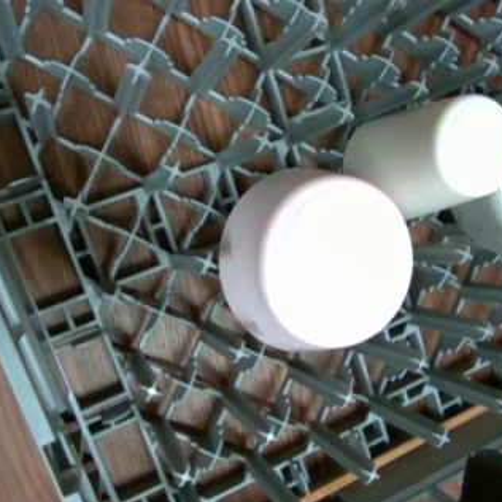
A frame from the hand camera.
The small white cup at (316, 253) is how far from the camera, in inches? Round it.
About 11in.
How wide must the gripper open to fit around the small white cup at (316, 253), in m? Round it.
Close to 0.11m.
